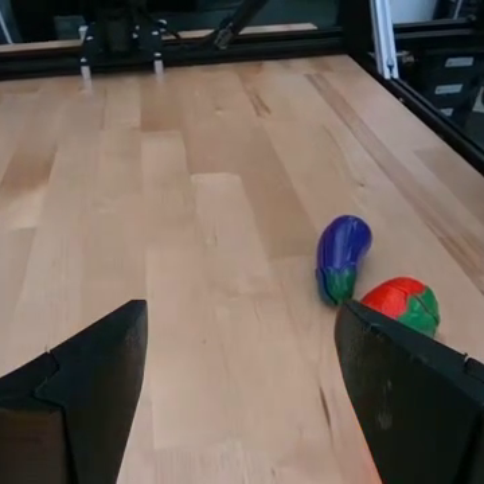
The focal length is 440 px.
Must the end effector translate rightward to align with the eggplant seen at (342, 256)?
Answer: yes
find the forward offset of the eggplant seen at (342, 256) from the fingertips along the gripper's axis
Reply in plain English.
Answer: The forward distance from the fingertips along the gripper's pointing direction to the eggplant seen at (342, 256) is 18.5 cm.
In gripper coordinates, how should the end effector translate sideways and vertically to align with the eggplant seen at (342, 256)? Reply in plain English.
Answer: The alignment correction needed for the eggplant seen at (342, 256) in the gripper frame is 8.5 cm to the right and 5.4 cm down.
